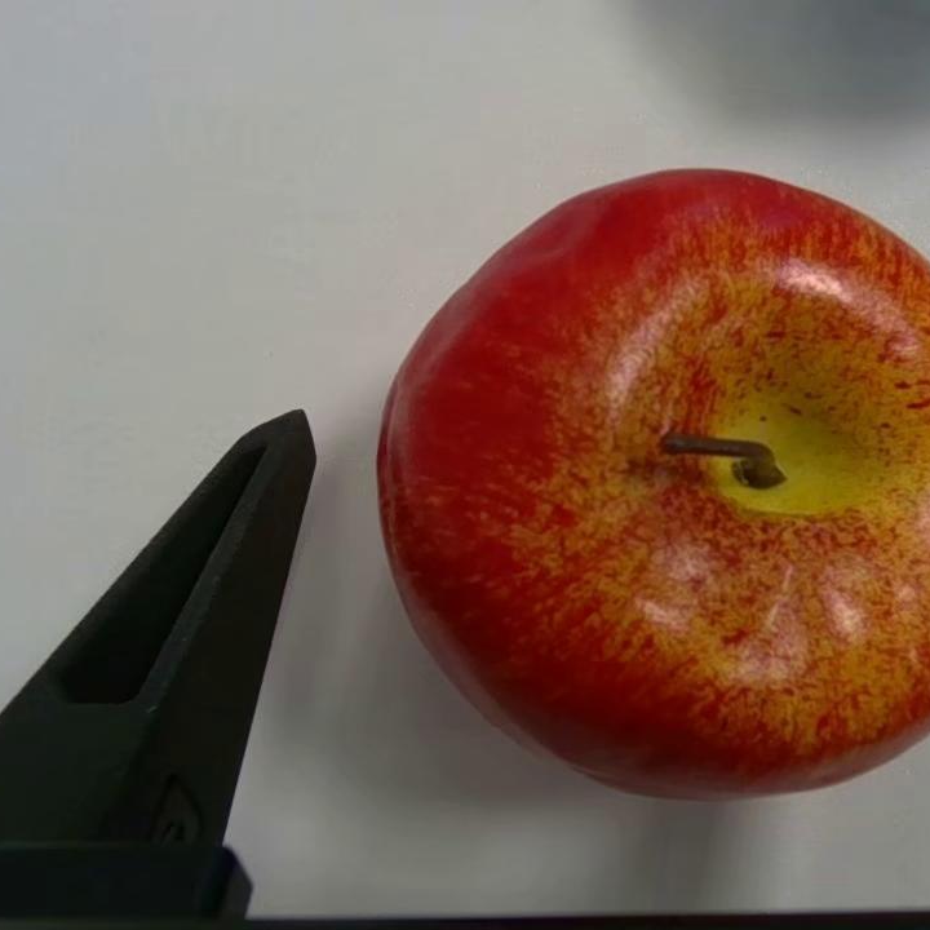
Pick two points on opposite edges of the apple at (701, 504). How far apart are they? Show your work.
Actual size: about 6.7 cm
Edge pixels: (667, 172), (732, 796)
Size in the image = sqrt((732 - 667)^2 + (796 - 172)^2) = 627 px
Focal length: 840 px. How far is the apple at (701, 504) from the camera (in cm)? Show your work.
Depth = focal length * actual size / size in the image = 840 * 6.7 / 627 = 9.0 cm
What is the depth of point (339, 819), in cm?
13.5
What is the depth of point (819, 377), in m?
0.087
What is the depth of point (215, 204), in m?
0.150
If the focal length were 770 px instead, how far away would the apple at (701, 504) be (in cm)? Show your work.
Depth = focal length * actual size / size in the image = 770 * 6.7 / 627 = 8.2 cm
